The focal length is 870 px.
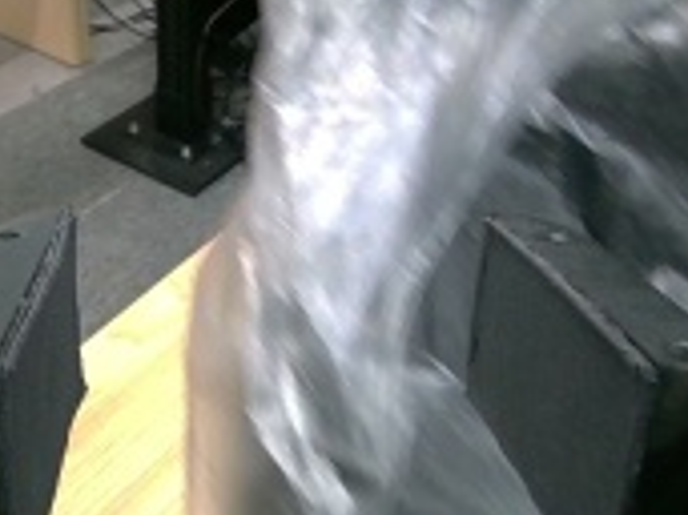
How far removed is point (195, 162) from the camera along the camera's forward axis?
5.511 ft

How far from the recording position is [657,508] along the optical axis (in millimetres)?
80

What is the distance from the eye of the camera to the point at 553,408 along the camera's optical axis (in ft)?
0.30

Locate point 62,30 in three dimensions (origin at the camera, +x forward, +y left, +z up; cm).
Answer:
(195.1, 65.9, 53.4)

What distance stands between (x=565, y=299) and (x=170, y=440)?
15.38 inches

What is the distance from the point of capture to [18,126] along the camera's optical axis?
5.771ft

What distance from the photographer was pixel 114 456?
43.9 centimetres

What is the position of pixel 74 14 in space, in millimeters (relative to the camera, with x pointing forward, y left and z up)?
(1915, 618, 561)

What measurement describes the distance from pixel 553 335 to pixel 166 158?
1646 millimetres

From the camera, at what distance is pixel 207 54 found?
5.451ft

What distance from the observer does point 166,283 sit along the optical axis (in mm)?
539

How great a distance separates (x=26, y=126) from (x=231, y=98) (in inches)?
17.36

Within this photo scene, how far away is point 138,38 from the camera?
2077 millimetres

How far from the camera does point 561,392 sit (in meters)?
0.09

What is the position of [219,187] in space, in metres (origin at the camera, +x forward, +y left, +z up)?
(1.668, 0.244, 0.136)
